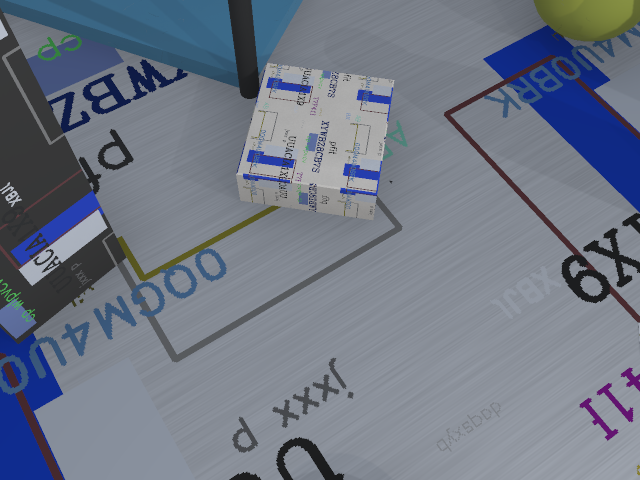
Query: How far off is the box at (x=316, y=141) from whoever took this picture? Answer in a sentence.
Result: It's roughly 38.5 cm from the lens.
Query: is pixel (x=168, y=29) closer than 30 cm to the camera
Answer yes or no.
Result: No.
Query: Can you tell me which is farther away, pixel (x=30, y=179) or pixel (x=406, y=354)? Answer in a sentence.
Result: Pixel (x=406, y=354) is further.
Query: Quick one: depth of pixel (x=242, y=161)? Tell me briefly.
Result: About 37.8 cm.
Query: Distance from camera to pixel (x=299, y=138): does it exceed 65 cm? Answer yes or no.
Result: No.
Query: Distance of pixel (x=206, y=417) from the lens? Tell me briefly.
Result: 33.9 cm or so.
